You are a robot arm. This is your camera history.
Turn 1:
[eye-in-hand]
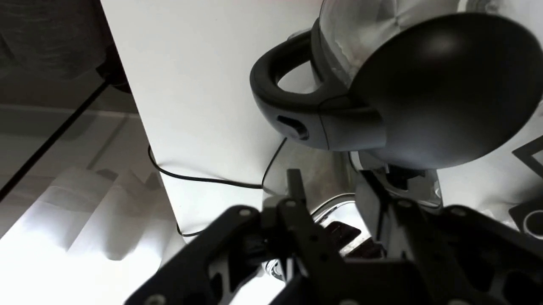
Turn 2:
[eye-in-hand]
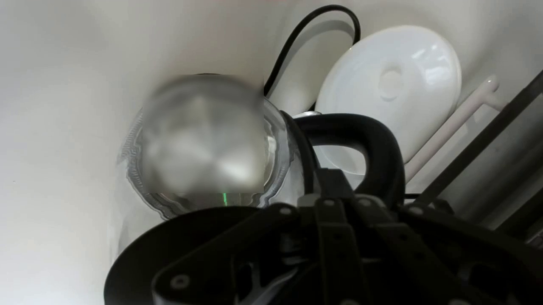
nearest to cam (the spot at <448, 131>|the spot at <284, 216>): spot at <284, 216>
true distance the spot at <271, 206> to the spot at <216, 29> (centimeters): 21.5
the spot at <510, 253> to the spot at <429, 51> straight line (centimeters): 27.4
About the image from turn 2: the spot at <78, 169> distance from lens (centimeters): 32.3
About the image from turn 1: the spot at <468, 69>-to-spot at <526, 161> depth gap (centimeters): 27.9
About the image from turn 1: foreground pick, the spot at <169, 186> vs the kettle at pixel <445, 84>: kettle at pixel <445, 84>
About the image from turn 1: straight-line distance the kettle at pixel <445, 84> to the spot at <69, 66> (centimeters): 106.5
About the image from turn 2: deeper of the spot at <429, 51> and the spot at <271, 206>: spot at <429, 51>
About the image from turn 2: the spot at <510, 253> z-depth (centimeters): 9.6
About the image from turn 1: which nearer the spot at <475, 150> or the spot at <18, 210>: spot at <475, 150>
